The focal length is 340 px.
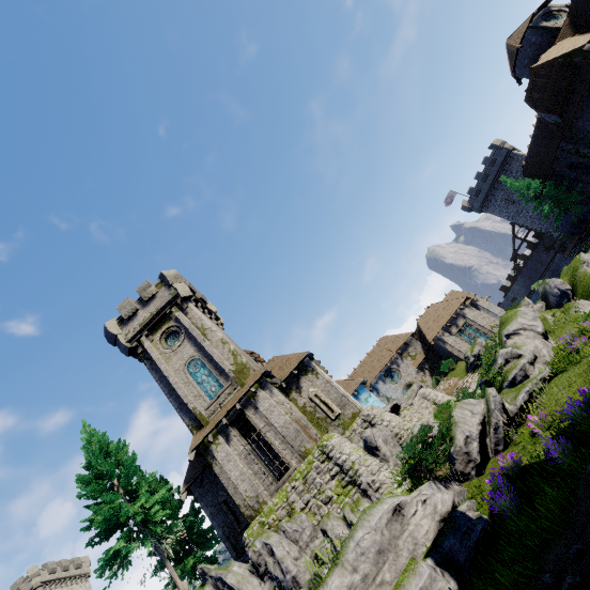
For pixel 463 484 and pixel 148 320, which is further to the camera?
pixel 148 320

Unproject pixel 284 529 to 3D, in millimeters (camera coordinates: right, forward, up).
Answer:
(-523, 17132, -11526)

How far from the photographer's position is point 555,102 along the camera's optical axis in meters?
28.7

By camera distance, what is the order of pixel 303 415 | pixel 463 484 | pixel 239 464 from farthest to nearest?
pixel 303 415 > pixel 239 464 > pixel 463 484

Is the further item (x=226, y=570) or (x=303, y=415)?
(x=303, y=415)

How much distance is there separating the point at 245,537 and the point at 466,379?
22991 mm

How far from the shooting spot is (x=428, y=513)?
30.0 ft

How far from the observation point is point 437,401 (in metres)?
27.6

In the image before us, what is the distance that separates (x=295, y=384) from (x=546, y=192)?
33.4m

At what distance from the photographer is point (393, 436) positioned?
1975cm

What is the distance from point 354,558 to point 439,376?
3357 cm

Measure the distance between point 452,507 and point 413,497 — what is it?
4.09 feet

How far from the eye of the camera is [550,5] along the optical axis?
29760 mm

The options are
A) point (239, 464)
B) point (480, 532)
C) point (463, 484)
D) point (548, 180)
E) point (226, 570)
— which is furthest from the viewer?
point (548, 180)

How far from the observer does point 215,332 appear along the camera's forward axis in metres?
26.6

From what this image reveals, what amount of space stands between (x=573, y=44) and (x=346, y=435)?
33.8 metres

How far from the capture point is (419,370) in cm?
4050

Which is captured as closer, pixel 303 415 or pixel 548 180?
pixel 303 415

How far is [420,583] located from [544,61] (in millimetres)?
36145

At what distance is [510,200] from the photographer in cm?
5463

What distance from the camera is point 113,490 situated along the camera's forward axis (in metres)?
21.6

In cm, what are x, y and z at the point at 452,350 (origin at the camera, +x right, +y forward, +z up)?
(1728, 3773, -602)

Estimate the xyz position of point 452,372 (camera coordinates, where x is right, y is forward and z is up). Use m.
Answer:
(16.51, 36.13, -8.11)
